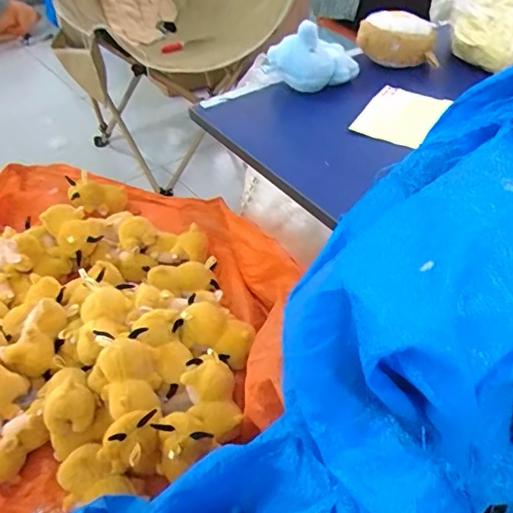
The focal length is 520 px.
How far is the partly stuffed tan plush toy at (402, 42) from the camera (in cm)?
71.5
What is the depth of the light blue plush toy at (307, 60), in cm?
67.9
